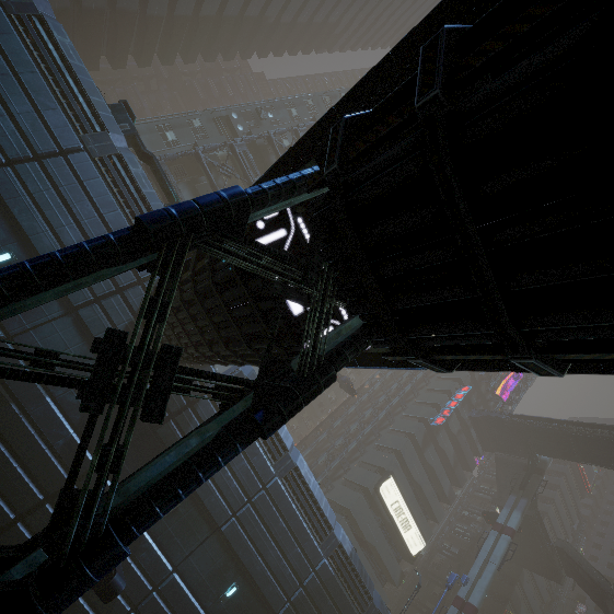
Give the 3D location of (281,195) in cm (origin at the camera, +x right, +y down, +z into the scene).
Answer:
(-34, -154, 497)

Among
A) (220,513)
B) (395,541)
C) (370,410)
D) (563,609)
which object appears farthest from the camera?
(563,609)

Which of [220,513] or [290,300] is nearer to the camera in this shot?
[290,300]

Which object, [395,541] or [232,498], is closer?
[232,498]

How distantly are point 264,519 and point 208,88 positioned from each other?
242ft

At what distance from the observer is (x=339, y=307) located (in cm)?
679

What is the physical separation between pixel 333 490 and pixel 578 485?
52645 millimetres

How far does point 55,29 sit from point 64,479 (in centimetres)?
1916

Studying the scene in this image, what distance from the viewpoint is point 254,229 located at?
634 centimetres

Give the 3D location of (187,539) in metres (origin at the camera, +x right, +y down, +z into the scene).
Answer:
(-5.50, 10.80, 16.09)

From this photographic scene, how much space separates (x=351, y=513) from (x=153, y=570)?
81.6 feet

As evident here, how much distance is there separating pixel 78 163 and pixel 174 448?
15.8 metres

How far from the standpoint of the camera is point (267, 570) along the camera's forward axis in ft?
58.1

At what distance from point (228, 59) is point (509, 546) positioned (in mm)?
68590

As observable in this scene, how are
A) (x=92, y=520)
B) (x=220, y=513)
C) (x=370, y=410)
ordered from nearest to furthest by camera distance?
(x=92, y=520)
(x=220, y=513)
(x=370, y=410)

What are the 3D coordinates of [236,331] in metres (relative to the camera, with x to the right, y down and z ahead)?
(-1.54, 0.56, 7.86)

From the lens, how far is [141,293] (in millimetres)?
16306

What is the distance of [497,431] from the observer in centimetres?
4386

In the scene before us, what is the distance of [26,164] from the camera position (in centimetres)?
1473

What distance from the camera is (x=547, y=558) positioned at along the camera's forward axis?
43.2m

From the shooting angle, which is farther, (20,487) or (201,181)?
(201,181)

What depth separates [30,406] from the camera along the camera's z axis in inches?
539

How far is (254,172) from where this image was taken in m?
36.9
